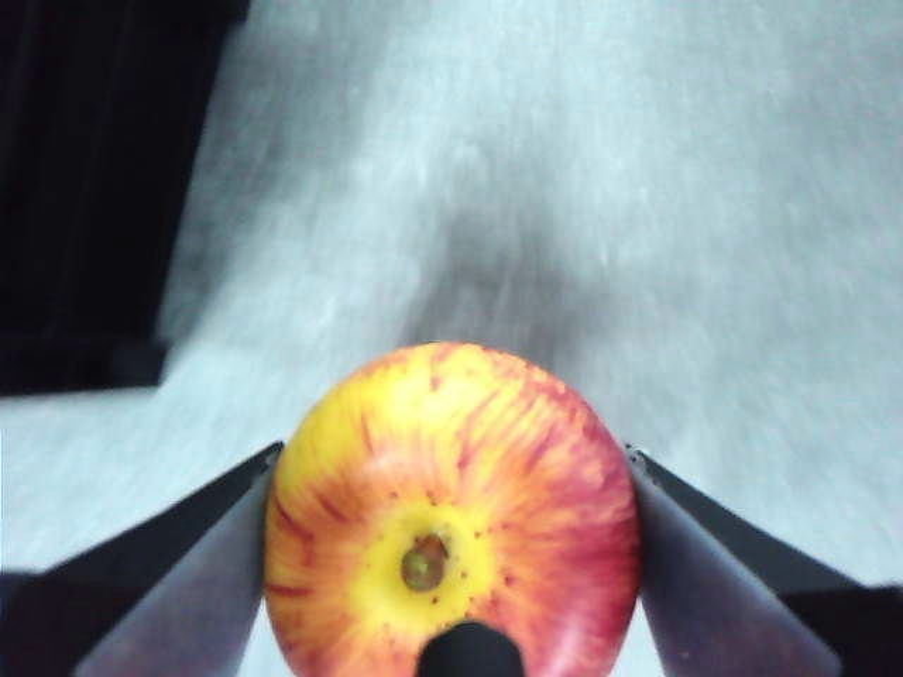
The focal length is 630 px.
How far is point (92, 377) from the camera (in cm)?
15.6
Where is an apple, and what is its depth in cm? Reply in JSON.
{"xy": [453, 490], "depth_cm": 9.5}
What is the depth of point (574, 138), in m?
0.172
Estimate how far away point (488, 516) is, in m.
0.095
